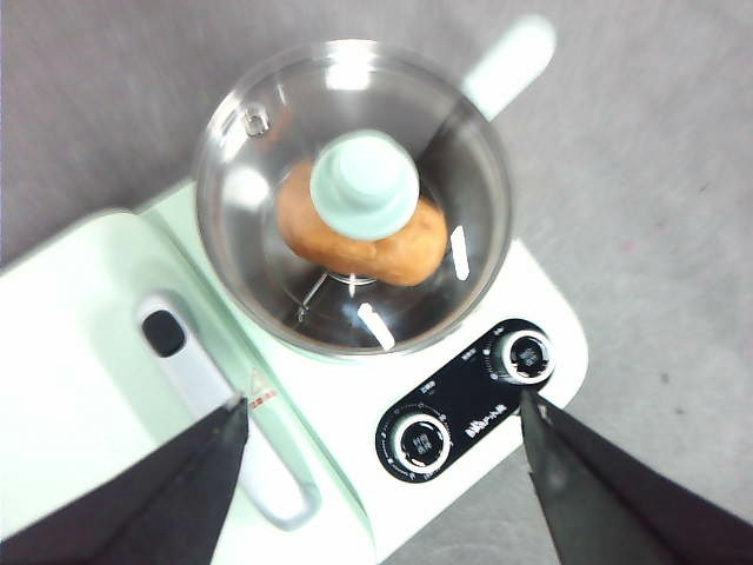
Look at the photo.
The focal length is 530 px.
1. Find the orange-brown potato. Give the pixel, then the depth in cm.
(400, 246), 26.9 centimetres
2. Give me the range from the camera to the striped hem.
I can't answer that: there isn't a striped hem in the photo.
